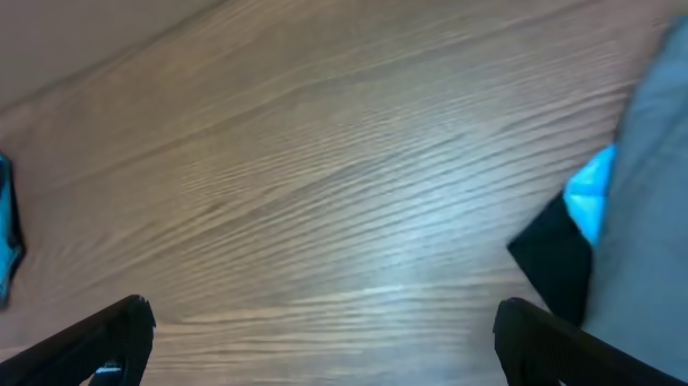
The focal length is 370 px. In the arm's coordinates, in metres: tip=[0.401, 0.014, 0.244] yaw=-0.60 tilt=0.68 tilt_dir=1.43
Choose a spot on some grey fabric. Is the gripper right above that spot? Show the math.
Grey fabric: pixel (636, 317)
Where the gripper would land: (420, 265)
Gap right in the image ~ 0.137 m
Gap up in the image ~ -0.026 m
Image right, in the arm's axes = (cos(yaw), sin(yaw)) = (cos(-0.60), sin(-0.60)) = (0.825, -0.565)
Image up, in the arm's axes = (-sin(yaw), cos(yaw)) = (0.565, 0.825)
Move = gap right * image right + gap up * image up = 0.137 * (0.825, -0.565) + (-0.026) * (0.565, 0.825) = (0.098, -0.099) m
New position = tip + move = (0.401, 0.014) + (0.098, -0.099) = (0.499, -0.085) m
Distance to move = sqrt(0.098**2 + (-0.099)**2) = 0.139 m
Lined up (within 0.02 m)? 0.139 >= 0.02, so no
